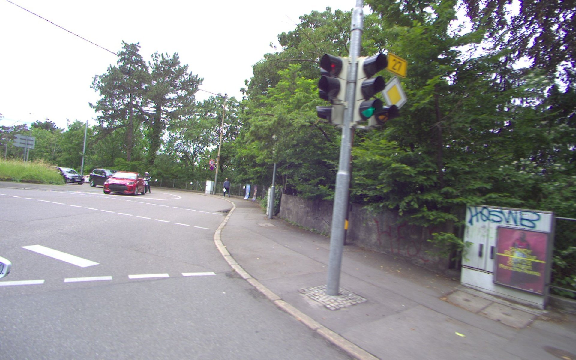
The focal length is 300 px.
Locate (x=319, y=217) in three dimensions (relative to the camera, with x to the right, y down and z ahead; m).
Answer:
(0.96, 0.87, 9.24)

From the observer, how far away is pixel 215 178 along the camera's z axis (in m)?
32.7

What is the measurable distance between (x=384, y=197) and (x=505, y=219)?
7.01 ft

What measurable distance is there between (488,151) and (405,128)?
3202 millimetres

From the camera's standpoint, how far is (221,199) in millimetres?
24016

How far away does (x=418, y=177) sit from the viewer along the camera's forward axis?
18.3 feet

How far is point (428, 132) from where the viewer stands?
617cm

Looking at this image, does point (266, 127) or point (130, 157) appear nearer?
point (266, 127)

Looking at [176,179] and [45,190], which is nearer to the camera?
[45,190]

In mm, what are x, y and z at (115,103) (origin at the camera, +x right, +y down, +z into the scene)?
(-20701, -9654, 35259)

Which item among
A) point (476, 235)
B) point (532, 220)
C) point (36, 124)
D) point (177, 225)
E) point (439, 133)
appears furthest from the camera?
point (36, 124)

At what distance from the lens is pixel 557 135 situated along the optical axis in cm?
648

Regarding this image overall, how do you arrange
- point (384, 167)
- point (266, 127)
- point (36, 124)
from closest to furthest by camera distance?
point (384, 167)
point (266, 127)
point (36, 124)

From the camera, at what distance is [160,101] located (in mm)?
33702

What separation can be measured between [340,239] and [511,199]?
3599 millimetres

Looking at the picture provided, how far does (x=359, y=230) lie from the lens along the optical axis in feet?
25.0

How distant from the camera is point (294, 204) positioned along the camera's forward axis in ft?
36.5

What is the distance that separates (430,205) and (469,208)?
96 centimetres

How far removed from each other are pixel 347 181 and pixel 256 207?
14.7 meters

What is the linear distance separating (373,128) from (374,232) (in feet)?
12.2

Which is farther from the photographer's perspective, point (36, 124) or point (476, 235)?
point (36, 124)

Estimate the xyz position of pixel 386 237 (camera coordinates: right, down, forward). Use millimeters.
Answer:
(2268, 1112, 6938)

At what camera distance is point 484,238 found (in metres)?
4.93
